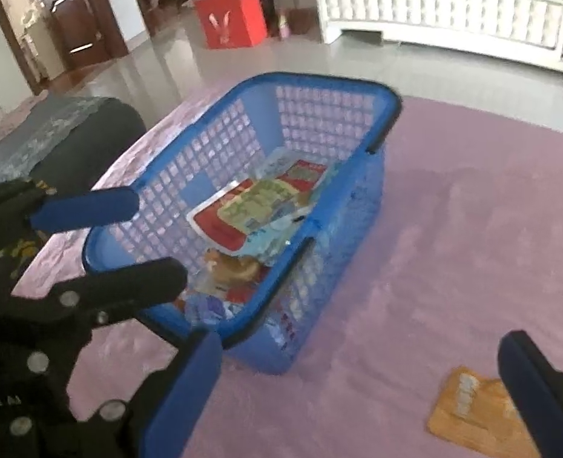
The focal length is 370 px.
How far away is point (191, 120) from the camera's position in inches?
23.81

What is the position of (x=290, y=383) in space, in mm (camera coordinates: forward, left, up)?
(287, -3, -126)

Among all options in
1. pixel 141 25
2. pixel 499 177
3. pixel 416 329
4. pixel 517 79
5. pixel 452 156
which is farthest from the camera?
pixel 141 25

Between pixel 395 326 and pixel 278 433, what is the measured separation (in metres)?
0.132

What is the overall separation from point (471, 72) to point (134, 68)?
222.0cm

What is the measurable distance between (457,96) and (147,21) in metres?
2.791

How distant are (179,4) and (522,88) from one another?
377.7 cm

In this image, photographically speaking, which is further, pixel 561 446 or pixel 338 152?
pixel 338 152

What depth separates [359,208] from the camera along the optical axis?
0.300 m

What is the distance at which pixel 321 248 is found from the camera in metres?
0.245

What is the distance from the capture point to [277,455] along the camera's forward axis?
0.821 ft

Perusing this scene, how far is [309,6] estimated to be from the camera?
1.941 meters

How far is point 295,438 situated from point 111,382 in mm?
199

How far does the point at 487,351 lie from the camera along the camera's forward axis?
10.01 inches

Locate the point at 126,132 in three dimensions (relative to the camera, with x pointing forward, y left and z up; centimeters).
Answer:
(84.9, 39.5, 23.3)

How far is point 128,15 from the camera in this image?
254.7 centimetres

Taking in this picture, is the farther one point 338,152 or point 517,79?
point 517,79

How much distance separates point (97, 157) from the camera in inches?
31.12

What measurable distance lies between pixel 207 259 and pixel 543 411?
11.89 inches

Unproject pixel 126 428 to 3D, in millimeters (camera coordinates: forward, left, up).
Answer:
(71, 38, -44)

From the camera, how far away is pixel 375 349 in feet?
0.937

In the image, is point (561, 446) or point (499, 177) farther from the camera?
point (499, 177)

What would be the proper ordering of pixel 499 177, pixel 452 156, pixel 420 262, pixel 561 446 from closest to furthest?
pixel 561 446
pixel 420 262
pixel 499 177
pixel 452 156
